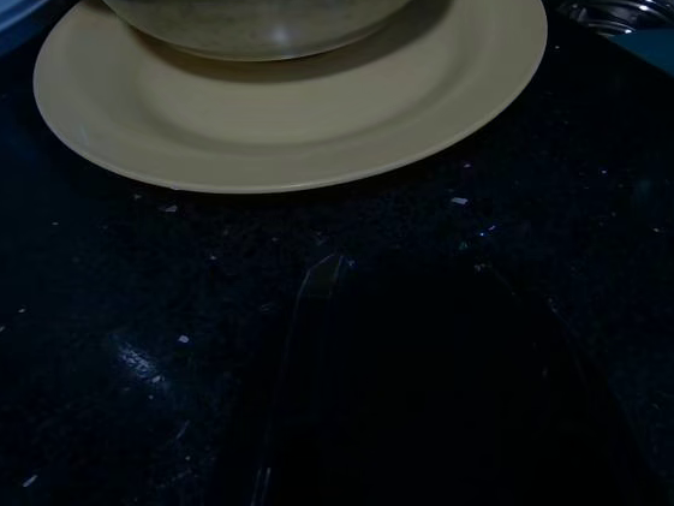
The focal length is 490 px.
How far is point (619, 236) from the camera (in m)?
0.150
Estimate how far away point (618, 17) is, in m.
0.503
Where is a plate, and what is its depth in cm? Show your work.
Location: (294, 109)
Opposite edges: (41, 114), (546, 44)
Size in pixels = √((546 − 41)² + (114 − 44)²) = 510 px
Real size ≈ 19.4 cm
Distance from the camera = focal length × real size / size in pixels = 490 × 19.4 / 510 = 18.6 cm
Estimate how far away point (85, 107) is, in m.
0.183
